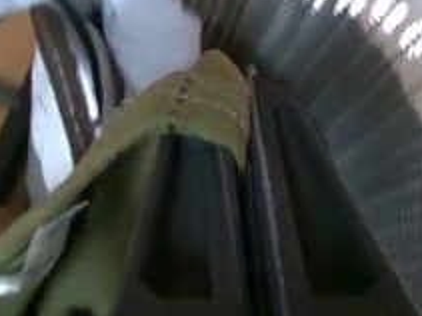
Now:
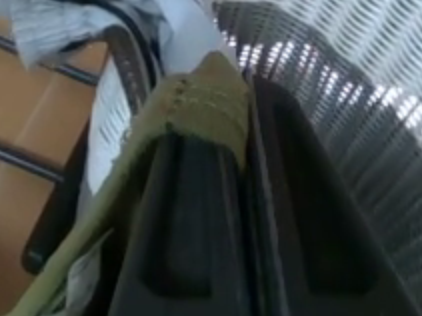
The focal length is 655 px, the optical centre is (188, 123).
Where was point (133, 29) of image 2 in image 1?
[64, 4]
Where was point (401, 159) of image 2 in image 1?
[384, 103]
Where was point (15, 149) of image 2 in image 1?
out of view
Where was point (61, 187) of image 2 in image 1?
[12, 118]
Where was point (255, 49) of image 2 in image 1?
out of view
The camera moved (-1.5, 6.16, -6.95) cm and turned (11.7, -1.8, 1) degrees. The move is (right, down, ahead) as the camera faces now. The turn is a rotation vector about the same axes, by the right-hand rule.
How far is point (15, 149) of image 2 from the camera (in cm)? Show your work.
Same point in image 1: out of view, so can't triangulate
Depth ≈ 79.7 cm
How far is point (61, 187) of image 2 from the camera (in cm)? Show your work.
Same point in image 1: (12, 118)
Lens distortion: small
Without the rotation = (12, 118) rotated by (-11.7, 1.8, -1) degrees = (32, 256)
Disparity in y = 256 - 187 = 69 px
Pixels from centre = 256 - 123 = 133 px
Depth = (focal length · move down - pixels from centre · move ahead) / disparity = (655 · 6.16 - 133 · (-6.95)) / 69 = (4034.8 - (-924.35)) / 69 = 4959.15 / 69 = 71.9 cm
